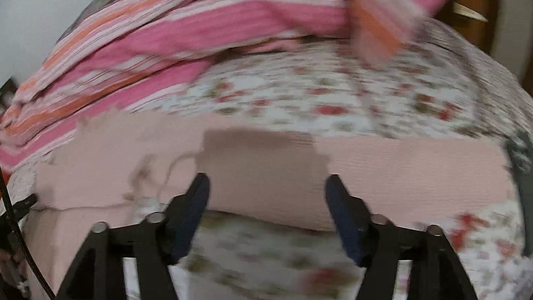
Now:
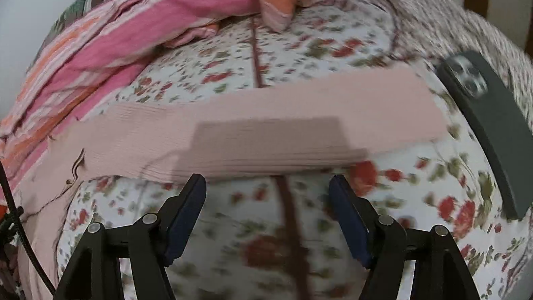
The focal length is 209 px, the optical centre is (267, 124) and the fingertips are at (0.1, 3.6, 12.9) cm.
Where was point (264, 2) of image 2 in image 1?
[370, 36]
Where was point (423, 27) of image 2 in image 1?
[495, 102]
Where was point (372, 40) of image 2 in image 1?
[464, 108]
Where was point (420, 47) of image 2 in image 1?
[495, 123]
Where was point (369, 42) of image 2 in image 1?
[462, 109]
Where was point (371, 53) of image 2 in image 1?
[466, 122]
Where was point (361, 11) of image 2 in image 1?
[449, 70]
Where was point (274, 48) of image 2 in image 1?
[377, 90]
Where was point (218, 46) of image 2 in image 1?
[312, 68]
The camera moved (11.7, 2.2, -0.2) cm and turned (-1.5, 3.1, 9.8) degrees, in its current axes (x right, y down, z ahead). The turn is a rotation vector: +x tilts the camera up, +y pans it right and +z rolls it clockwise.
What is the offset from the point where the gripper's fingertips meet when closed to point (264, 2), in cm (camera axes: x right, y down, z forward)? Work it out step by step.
Match in image 1: (370, 36)
Lens distortion: too large to triangulate
Estimated depth ≈ 27.0 cm
Right of the camera ≈ -0.5 cm
Down from the camera ≈ -17.9 cm
Offset = (right, down, depth) - fingertips = (-0.5, -17.9, 27.0) - (0.1, 3.6, 12.9) = (-0.6, -21.5, 14.1) cm
Between the fingers? no
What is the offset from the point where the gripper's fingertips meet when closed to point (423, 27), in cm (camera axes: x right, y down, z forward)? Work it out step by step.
Match in image 1: (495, 102)
Lens distortion: too large to triangulate
Estimated depth ≈ 16.1 cm
Right of the camera ≈ 17.0 cm
Down from the camera ≈ -10.5 cm
Offset = (right, down, depth) - fingertips = (17.0, -10.5, 16.1) - (0.1, 3.6, 12.9) = (16.9, -14.1, 3.2) cm
Between the fingers? no
